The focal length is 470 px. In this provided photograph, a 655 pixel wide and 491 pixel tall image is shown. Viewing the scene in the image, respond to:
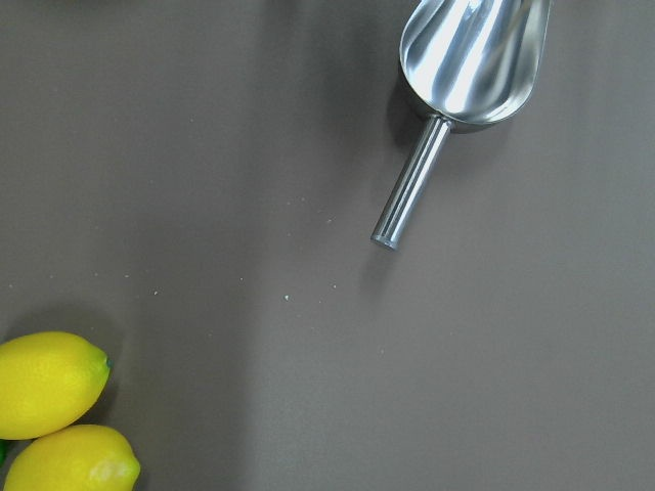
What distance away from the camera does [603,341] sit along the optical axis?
0.36 metres

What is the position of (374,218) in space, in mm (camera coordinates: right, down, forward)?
(35, -19, 360)

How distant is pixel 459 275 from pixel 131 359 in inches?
10.05

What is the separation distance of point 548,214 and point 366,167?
0.14 m

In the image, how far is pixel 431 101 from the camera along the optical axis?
0.33 meters

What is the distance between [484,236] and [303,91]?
0.18m

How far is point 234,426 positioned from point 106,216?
18.4 centimetres

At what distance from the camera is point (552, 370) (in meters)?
0.36

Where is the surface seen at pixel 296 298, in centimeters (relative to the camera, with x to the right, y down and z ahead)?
(-2.4, 4.1, 35.7)

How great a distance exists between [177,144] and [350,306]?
178 millimetres

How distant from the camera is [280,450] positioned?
1.173ft

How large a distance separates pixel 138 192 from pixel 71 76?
10.0 centimetres

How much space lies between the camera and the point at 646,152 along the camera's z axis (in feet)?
1.20

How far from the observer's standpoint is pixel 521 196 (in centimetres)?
36.3

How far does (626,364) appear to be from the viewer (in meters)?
0.37

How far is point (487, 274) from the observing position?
362mm

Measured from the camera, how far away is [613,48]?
0.36 m

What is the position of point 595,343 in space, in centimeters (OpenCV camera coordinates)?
(20.7, 7.7, 36.5)
